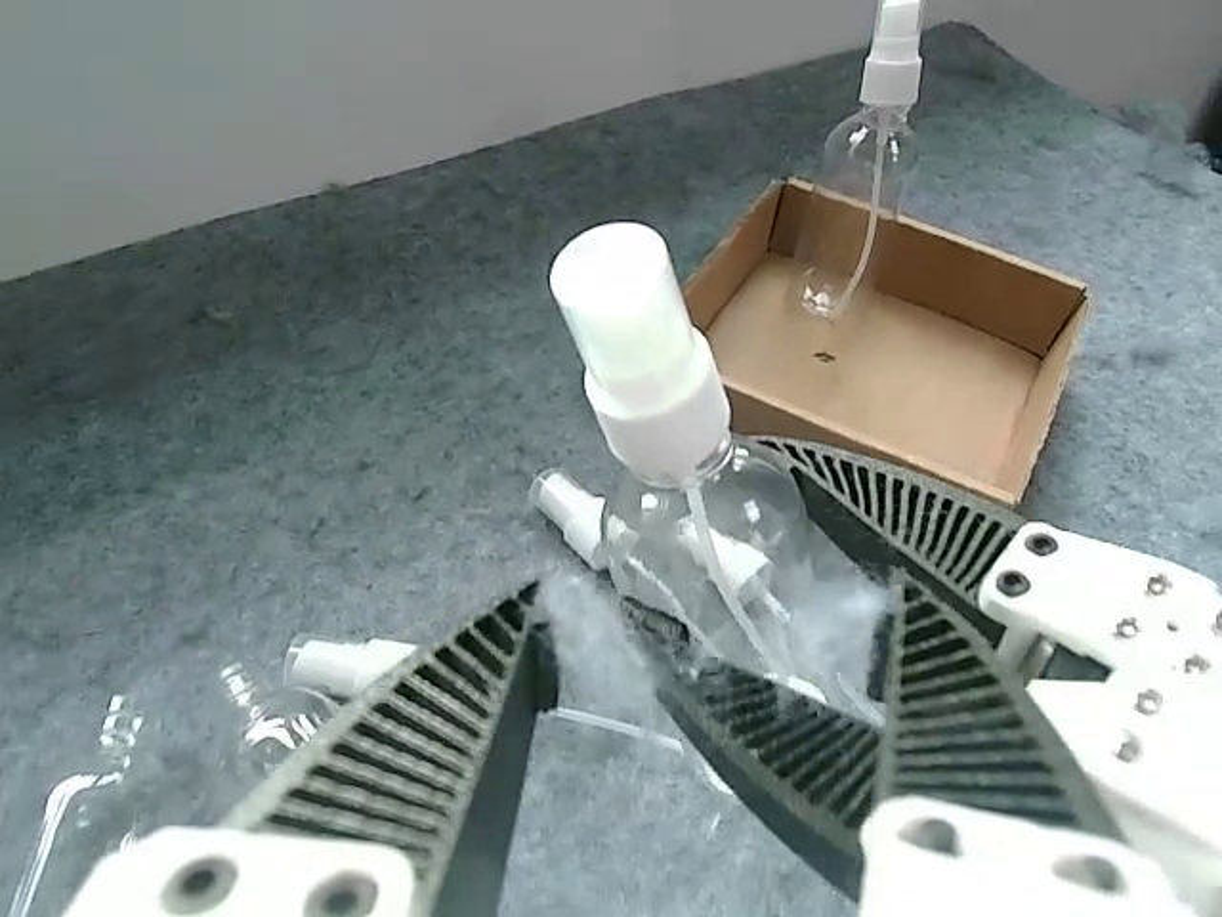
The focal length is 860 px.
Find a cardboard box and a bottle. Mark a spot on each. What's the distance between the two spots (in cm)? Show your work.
Cardboard box: pixel (940, 373), depth ≈ 40.4 cm
Bottle: pixel (867, 167), depth ≈ 37.0 cm
Offset across the image ≈ 9.6 cm
Depth offset = 40.4 − 37.0 = 3.4 cm
Total distance = √(offset across the image² + depth offset²) = √(9.6² + 3.4²) = 10.2 cm
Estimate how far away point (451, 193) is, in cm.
47.6
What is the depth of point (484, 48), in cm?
46.4
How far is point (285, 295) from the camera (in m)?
0.416
